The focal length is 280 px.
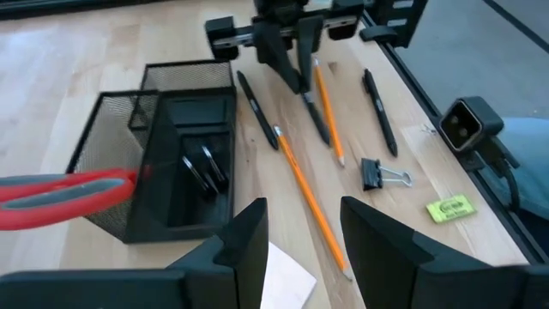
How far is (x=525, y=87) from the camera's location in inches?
61.34

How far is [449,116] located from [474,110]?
29 millimetres

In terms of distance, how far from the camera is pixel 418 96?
0.36m

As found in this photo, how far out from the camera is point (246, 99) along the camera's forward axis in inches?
14.46

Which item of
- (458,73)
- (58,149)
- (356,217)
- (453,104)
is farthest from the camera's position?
(458,73)

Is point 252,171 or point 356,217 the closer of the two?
point 356,217

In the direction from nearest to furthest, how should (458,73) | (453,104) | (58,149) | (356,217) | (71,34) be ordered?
(356,217) < (453,104) < (58,149) < (71,34) < (458,73)

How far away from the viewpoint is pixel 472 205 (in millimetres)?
271

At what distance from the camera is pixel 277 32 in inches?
11.56

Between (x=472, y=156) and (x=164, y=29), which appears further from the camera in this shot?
(x=164, y=29)

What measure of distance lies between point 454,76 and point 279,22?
1.71m

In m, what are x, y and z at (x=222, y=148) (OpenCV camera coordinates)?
(-0.061, -0.010, 0.314)

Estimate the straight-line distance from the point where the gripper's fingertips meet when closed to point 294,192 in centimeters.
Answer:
18.1

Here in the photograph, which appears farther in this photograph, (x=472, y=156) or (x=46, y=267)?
(x=472, y=156)

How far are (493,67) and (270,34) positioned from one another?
76.37 inches

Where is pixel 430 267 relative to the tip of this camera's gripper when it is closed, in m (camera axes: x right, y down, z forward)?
(0.021, 0.003, -0.053)

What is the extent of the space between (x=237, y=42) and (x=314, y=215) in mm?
212

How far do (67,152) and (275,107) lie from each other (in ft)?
0.84

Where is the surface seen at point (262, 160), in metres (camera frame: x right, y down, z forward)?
(-0.016, 0.004, 0.312)

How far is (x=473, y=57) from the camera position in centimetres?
170.8

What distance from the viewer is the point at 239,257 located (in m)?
0.06

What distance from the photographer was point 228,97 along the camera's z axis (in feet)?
1.20

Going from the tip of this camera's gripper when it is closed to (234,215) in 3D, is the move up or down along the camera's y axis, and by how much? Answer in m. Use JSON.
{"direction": "down", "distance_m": 0.039}

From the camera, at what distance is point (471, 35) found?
6.038ft

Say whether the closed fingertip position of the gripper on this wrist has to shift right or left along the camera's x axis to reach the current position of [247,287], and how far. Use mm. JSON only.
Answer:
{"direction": "left", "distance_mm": 17}

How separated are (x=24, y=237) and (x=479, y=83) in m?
1.99

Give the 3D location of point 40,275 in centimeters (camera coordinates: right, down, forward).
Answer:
(-3.0, 1.5, 3.5)
